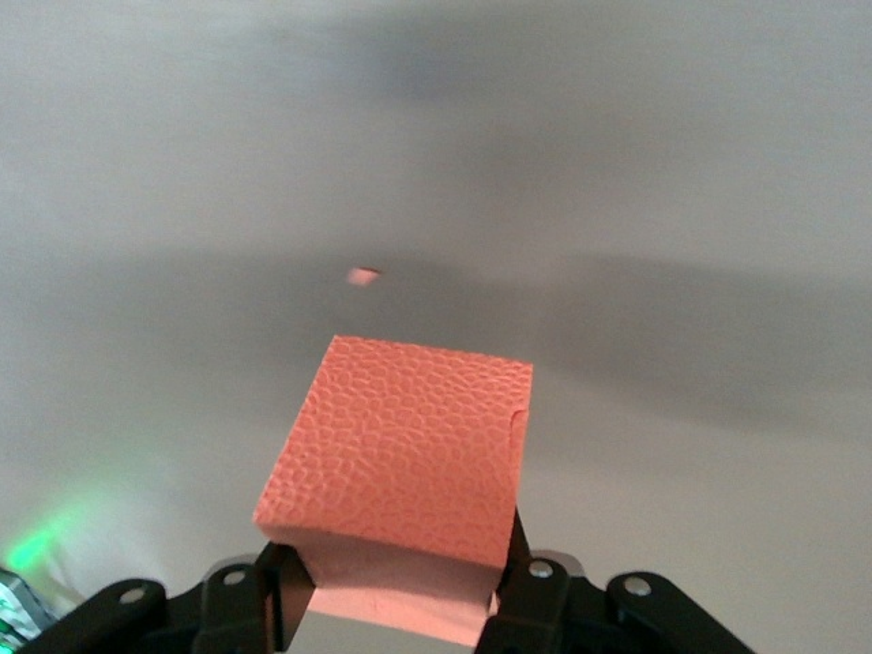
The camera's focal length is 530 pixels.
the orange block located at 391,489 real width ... 59 millimeters
